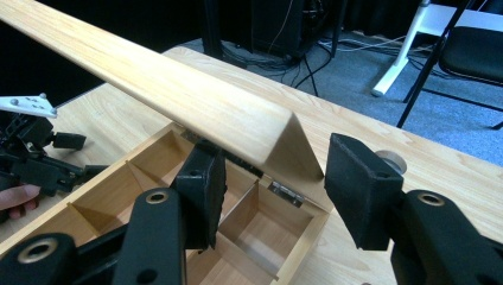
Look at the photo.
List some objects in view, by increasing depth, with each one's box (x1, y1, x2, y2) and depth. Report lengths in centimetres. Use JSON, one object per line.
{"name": "wooden compartment box", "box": [4, 124, 329, 284], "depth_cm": 30.2}
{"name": "black folding chair", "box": [397, 0, 503, 128], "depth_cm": 92.7}

